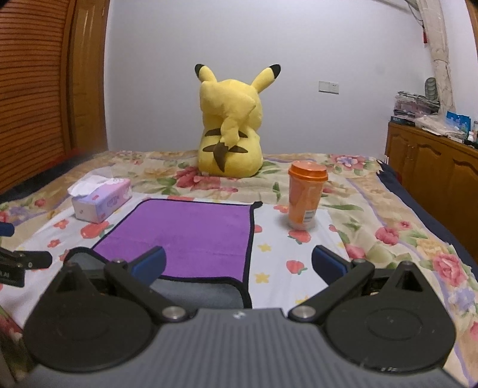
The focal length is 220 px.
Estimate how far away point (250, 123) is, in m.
0.77
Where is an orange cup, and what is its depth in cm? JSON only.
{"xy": [309, 177], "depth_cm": 39.9}
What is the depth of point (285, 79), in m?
1.50
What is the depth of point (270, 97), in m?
1.57
